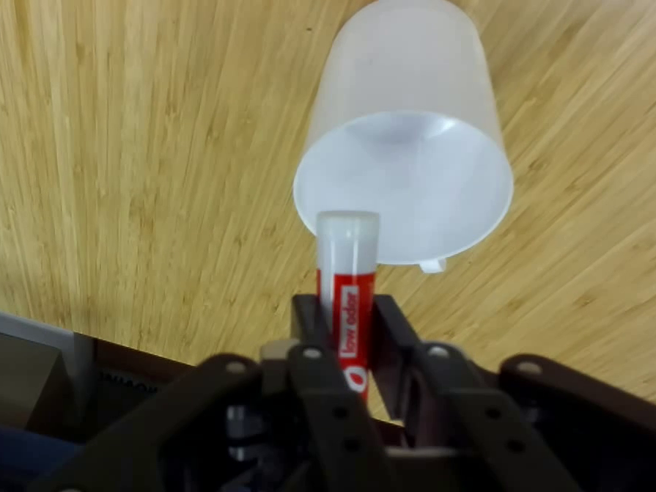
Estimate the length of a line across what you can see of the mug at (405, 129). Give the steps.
Real size ≈ 6.9 cm
Opposite edges: (313, 106), (506, 155)
Apparent size = √((506 − 313)² + (155 − 106)²) = 199 px
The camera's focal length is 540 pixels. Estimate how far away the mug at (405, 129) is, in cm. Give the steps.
Distance = focal length × real size ÷ apparent size = 540 × 6.9 ÷ 199 = 18.7 cm
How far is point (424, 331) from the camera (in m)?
0.399
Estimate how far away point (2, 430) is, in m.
0.602
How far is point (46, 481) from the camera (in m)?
0.087
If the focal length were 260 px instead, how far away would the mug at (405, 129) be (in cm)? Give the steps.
Distance = focal length × real size ÷ apparent size = 260 × 6.9 ÷ 199 = 9.0 cm
